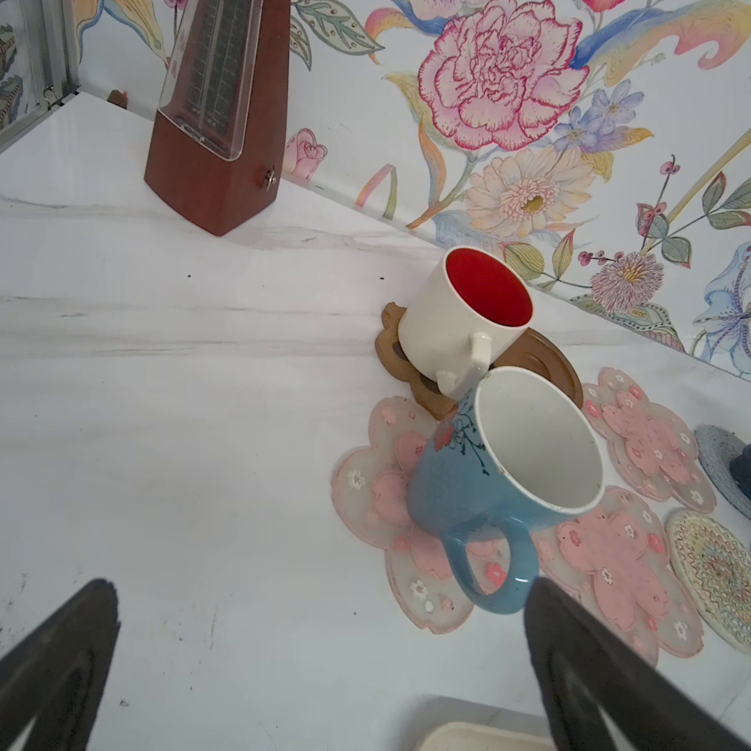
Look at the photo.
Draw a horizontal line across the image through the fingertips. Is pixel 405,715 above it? no
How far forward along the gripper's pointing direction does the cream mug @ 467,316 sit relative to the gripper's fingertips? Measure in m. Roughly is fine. about 0.22 m
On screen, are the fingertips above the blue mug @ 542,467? no
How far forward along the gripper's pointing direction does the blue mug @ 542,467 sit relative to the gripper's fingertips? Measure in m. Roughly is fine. about 0.14 m
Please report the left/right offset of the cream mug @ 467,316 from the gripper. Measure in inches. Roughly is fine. right: 4 in
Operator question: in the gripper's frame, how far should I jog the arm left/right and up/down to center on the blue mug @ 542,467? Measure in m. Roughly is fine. right: 0.14 m, down: 0.08 m
